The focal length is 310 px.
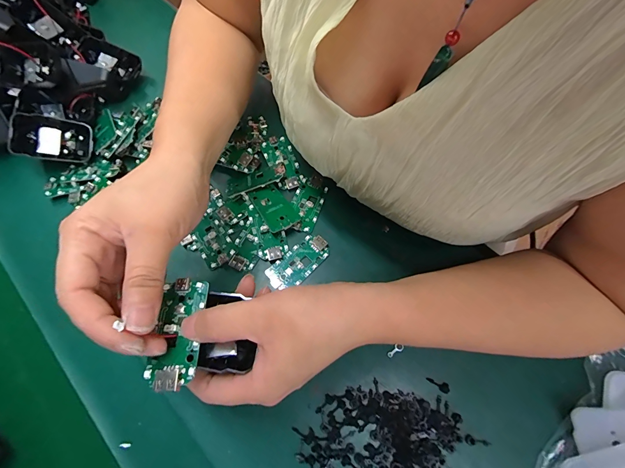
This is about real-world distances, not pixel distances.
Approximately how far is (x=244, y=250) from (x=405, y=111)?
19.9cm

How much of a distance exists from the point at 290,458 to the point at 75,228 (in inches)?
8.47

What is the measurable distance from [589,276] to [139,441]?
33.7 centimetres

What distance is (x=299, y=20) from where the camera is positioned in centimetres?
17.8

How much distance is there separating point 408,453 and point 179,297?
0.199 metres

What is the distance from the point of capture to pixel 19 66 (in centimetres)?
34.6

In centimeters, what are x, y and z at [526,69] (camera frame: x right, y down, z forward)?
(8.6, -6.7, 12.6)

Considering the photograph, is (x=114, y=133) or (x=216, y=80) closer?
(x=216, y=80)

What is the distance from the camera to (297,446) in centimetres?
23.8

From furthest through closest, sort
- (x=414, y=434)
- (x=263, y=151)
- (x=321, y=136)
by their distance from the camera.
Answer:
(x=263, y=151), (x=414, y=434), (x=321, y=136)

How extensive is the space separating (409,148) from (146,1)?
0.529 m

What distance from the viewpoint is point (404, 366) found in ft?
0.845

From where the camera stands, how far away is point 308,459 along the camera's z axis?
0.765 ft

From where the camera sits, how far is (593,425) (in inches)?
8.97

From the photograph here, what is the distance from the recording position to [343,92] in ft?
0.642

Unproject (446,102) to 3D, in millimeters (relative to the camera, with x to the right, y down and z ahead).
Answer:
(64, -63, 148)

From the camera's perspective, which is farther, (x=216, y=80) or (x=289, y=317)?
(x=216, y=80)

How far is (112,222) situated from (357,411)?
0.219 meters

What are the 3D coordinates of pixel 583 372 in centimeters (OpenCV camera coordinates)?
(21.7, 11.1, 25.0)

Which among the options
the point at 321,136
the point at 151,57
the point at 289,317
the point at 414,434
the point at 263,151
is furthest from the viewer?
the point at 151,57

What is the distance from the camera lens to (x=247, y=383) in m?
0.174

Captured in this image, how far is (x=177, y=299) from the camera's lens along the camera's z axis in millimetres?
195

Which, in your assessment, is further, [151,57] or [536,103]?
[151,57]
